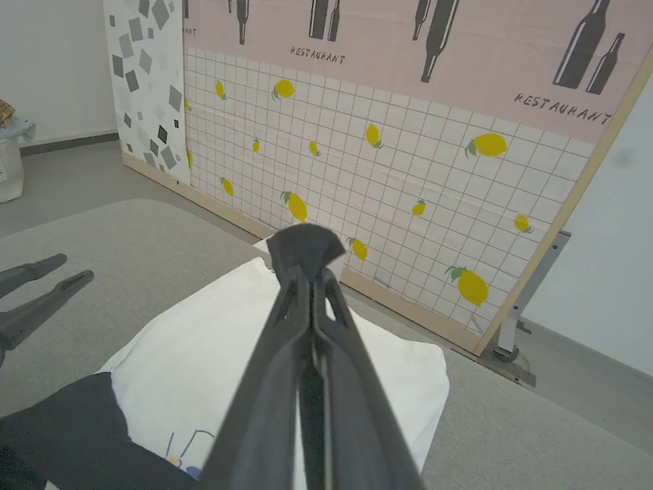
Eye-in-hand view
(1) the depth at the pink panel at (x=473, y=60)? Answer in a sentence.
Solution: Along the camera's viewing axis, the pink panel at (x=473, y=60) is 70.6 centimetres out.
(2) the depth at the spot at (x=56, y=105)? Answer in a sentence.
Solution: Along the camera's viewing axis, the spot at (x=56, y=105) is 156.8 centimetres out.
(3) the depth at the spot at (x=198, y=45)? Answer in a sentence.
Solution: Along the camera's viewing axis, the spot at (x=198, y=45) is 106.2 centimetres out.
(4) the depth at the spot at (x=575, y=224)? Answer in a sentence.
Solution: Along the camera's viewing axis, the spot at (x=575, y=224) is 87.2 centimetres out.
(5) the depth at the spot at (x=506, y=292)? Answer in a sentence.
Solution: Along the camera's viewing axis, the spot at (x=506, y=292) is 84.4 centimetres out.
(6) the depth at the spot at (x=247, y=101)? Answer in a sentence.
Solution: Along the camera's viewing axis, the spot at (x=247, y=101) is 104.4 centimetres out.
